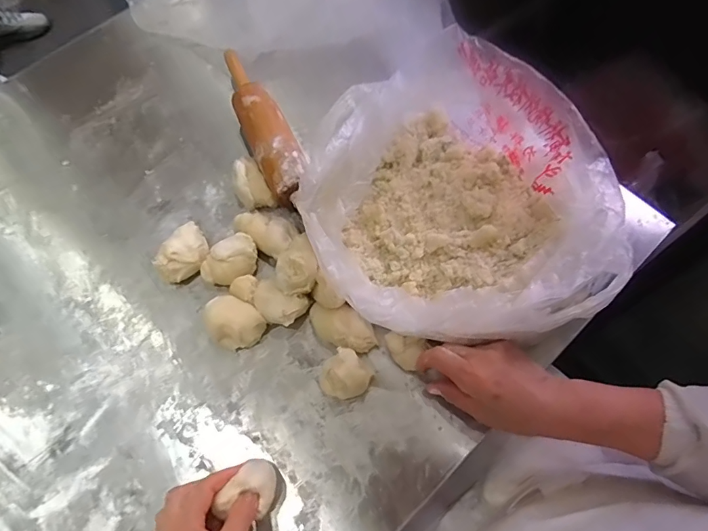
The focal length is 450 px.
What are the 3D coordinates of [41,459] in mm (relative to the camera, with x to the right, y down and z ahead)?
(-310, 195, 465)

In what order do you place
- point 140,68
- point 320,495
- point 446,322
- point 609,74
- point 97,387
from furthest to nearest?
point 609,74
point 140,68
point 97,387
point 320,495
point 446,322

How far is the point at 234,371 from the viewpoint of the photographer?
0.49 meters

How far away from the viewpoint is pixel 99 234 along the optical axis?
1.888ft

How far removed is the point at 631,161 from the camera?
3.631 ft

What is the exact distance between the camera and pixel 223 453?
449mm

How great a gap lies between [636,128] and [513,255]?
0.92 metres

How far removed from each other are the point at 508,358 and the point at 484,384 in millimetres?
35

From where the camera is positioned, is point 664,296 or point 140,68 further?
point 664,296

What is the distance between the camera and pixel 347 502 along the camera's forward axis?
0.43 metres

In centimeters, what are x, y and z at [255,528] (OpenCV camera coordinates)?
(-9.3, 25.0, 42.0)

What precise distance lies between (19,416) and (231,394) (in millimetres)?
216

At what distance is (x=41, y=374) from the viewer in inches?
19.77

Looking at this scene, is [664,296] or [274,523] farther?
[664,296]

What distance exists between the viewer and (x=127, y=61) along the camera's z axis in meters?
0.70

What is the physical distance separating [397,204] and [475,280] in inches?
5.21

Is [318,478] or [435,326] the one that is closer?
[435,326]

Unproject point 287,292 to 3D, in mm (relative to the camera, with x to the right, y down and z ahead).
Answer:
(-68, 30, 476)

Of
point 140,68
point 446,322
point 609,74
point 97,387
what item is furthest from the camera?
point 609,74

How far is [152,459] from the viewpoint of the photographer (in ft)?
1.50

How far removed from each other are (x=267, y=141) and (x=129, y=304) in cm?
24.6

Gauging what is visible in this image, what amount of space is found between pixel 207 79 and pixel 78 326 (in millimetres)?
374

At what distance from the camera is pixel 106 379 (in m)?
0.49
